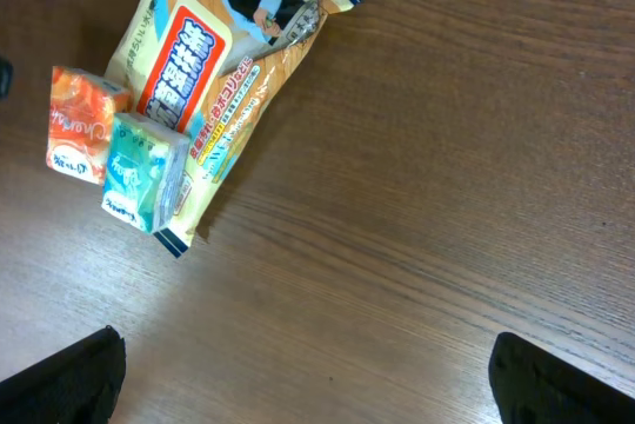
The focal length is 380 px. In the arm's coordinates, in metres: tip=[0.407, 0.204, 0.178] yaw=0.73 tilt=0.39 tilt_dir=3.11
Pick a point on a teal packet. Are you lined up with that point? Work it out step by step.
Teal packet: at (148, 154)
Where the gripper would land: (381, 219)
Offset right in the picture: about -0.148 m
Offset up in the picture: about 0.045 m
Picture right, in the arm's axes = (cos(yaw), sin(yaw)) = (cos(0.73), sin(0.73)) = (0.745, 0.667)
Picture up, in the arm's axes = (-sin(yaw), cos(yaw)) = (-0.667, 0.745)
Move = offset right * picture right + offset up * picture up = -0.148 * (0.745, 0.667) + 0.045 * (-0.667, 0.745) = (-0.140, -0.065) m
Goal = tip + move = (0.407, 0.204) + (-0.140, -0.065) = (0.267, 0.139) m
Distance to move = sqrt((-0.140)^2 + (-0.065)^2) = 0.154 m
Lined up (within 0.02 m)? 0.154 >= 0.02, so no
